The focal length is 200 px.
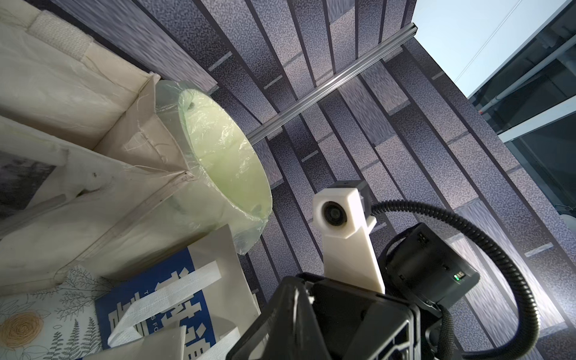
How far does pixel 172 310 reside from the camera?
0.307m

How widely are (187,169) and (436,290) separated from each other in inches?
10.80

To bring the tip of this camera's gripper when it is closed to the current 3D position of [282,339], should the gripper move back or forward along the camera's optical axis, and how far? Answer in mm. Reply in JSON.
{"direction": "back", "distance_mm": 31}

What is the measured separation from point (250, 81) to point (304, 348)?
65.5 centimetres

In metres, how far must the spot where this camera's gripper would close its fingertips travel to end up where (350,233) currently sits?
0.070

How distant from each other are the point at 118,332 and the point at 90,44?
1.018ft

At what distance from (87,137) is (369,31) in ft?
2.562

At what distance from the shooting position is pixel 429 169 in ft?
2.167

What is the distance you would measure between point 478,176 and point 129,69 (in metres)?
0.865

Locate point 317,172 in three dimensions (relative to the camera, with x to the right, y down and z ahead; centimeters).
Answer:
(9.9, -2.3, 76.7)

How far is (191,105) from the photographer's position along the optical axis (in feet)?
1.314

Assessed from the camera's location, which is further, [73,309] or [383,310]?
[73,309]

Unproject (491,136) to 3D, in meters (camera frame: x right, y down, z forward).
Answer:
(0.617, -0.124, 0.623)

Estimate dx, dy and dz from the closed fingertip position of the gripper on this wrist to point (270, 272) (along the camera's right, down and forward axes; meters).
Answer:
(-0.079, 0.283, 0.673)

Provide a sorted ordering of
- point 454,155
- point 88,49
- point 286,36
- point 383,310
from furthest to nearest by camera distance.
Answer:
1. point 454,155
2. point 286,36
3. point 88,49
4. point 383,310

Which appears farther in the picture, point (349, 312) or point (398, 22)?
point (398, 22)

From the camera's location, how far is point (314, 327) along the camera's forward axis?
68 millimetres

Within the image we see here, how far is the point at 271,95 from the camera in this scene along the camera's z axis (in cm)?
71.0

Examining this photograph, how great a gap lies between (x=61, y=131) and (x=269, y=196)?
333 millimetres

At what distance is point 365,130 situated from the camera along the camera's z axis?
0.737 m

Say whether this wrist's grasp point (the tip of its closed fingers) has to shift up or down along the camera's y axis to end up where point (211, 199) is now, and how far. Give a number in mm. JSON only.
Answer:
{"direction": "up", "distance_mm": 24}

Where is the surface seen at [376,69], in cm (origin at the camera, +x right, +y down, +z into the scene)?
(31.9, -38.4, 75.9)

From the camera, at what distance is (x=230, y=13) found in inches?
16.92

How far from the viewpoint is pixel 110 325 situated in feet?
1.057

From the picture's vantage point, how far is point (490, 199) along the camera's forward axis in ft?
1.987

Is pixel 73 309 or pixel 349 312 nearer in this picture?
pixel 349 312

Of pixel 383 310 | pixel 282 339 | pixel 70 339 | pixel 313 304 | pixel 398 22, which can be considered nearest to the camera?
pixel 282 339
